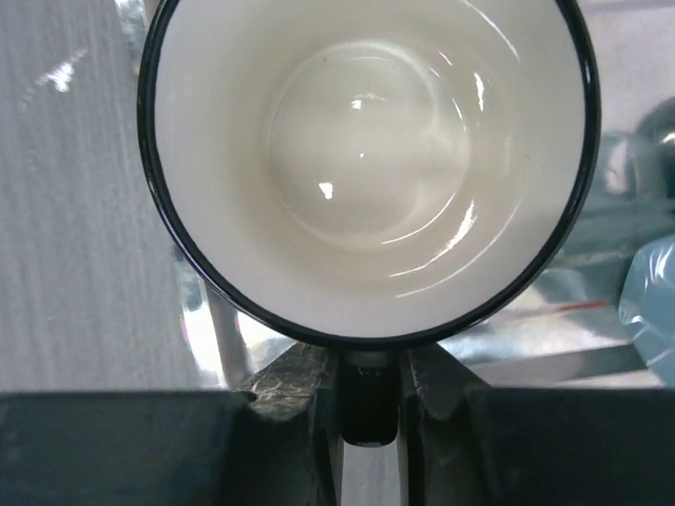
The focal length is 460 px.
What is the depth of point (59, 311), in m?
0.202
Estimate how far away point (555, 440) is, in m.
0.032
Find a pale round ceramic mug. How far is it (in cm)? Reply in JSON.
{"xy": [368, 131], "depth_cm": 11.6}
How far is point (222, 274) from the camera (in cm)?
8.7
